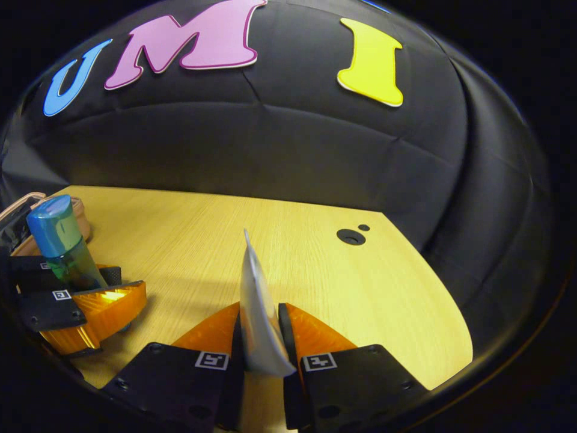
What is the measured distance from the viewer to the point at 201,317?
15.3 centimetres

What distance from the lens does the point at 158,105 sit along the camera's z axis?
0.843 ft

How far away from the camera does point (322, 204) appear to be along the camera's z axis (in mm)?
458

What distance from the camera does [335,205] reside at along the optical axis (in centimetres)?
46.1

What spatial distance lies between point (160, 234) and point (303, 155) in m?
0.321

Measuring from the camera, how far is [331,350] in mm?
74

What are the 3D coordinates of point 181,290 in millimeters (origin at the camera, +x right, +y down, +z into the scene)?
(-121, 97, 178)

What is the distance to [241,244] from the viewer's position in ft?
0.916

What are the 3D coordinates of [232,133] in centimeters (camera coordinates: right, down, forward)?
(-10.4, -18.6, 33.1)

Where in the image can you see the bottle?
(60,244)

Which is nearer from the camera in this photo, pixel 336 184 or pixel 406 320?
pixel 406 320

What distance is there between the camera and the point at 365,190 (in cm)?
43.2

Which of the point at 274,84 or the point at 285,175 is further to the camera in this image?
the point at 285,175

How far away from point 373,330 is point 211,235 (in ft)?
0.917

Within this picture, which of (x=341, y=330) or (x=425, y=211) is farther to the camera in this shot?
(x=425, y=211)

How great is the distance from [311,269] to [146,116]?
46.3 cm

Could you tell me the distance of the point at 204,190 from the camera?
1.392 ft

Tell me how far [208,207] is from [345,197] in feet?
1.031

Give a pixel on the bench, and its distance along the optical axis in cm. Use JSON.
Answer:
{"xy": [387, 288], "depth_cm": 22.6}

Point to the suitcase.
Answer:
(18,217)

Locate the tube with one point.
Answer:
[255,312]
